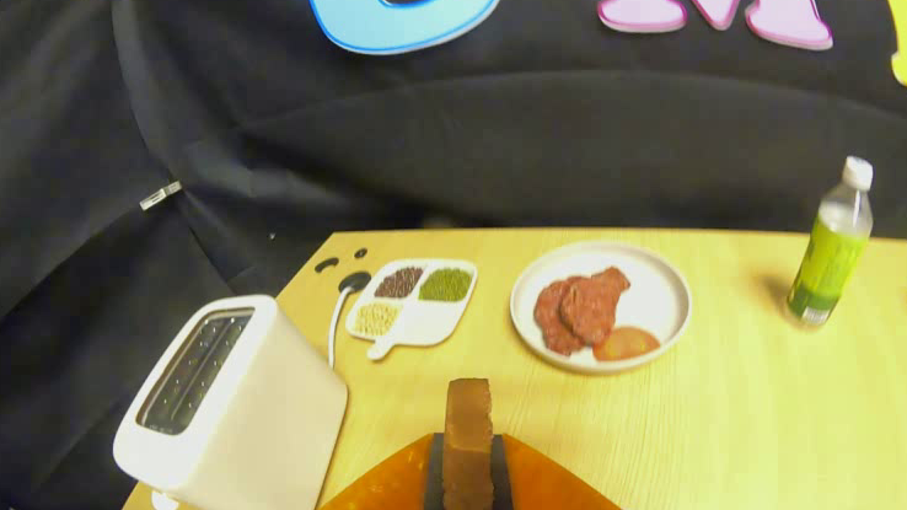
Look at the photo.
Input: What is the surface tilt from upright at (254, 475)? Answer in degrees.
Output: 0
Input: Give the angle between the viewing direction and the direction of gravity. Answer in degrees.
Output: 56
